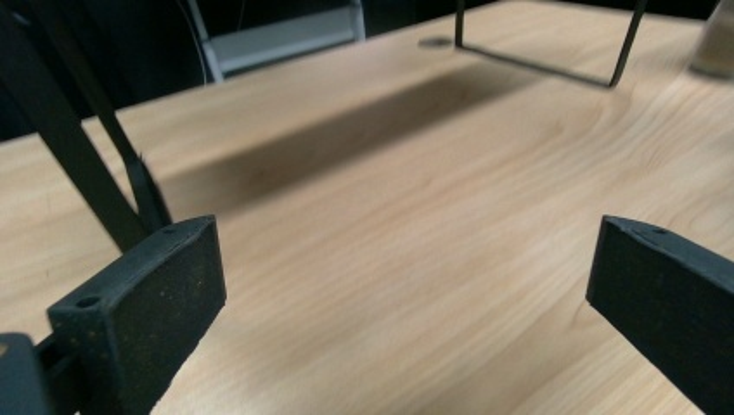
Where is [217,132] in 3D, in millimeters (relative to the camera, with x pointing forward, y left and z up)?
(278, 111, 56)

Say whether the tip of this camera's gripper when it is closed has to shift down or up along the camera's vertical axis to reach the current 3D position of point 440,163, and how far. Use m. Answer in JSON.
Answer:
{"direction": "up", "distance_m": 0.034}

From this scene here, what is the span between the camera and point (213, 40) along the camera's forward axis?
1.603 m

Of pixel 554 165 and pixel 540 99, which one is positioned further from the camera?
pixel 540 99

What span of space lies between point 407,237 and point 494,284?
0.045 meters

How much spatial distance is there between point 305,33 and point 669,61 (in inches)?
66.20

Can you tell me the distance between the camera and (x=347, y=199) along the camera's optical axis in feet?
0.672

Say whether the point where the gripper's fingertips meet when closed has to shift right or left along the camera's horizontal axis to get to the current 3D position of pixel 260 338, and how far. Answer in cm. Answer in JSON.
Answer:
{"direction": "left", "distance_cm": 5.0}

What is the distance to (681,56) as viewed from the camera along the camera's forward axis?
0.321 meters

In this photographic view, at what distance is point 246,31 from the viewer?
163.9 centimetres

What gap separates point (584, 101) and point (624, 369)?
21.0cm

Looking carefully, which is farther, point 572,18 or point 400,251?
point 572,18

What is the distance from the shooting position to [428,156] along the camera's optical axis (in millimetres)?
231

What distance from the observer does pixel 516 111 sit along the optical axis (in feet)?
0.874

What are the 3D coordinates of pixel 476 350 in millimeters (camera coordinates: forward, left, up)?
(133, -39, -51)

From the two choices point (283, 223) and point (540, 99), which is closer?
point (283, 223)

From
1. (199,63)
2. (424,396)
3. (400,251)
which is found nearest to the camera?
(424,396)

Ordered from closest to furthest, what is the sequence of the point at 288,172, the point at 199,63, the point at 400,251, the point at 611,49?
the point at 400,251 → the point at 288,172 → the point at 611,49 → the point at 199,63

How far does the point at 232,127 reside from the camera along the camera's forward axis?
0.283 meters

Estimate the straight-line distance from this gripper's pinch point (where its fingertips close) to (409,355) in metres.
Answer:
0.049

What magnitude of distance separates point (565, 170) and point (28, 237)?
319mm

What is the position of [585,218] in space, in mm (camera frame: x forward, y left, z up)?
(179, -105, -5)

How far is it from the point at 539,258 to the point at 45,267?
25.4 cm

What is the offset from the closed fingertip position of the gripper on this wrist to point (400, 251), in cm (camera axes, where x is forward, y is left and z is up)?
(5.9, -0.6, -1.3)

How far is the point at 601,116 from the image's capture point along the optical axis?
252 millimetres

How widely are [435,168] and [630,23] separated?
0.559ft

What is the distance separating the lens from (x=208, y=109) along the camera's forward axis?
31.0cm
